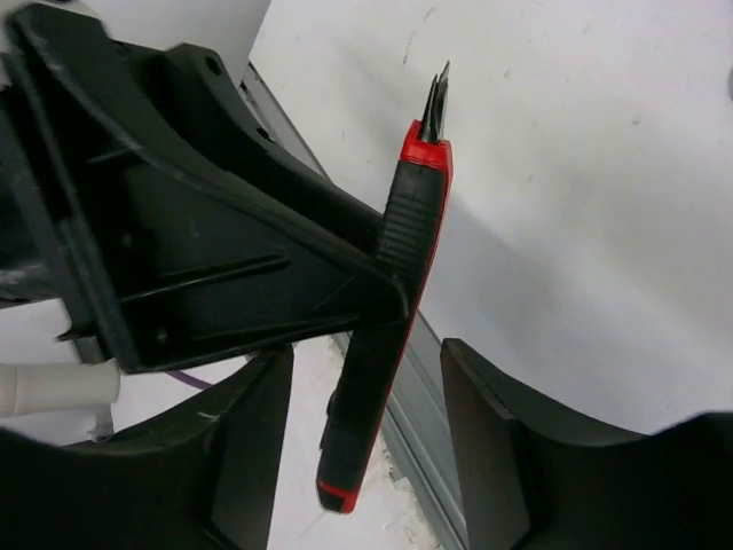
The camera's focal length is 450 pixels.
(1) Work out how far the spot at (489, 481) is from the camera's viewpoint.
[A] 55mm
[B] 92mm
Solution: [B]
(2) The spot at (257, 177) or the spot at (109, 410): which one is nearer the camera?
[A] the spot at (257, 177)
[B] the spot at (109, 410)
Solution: [A]
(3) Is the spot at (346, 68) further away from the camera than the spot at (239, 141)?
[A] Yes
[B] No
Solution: [A]
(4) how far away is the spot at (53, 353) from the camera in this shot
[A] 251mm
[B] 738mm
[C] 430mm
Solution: [B]
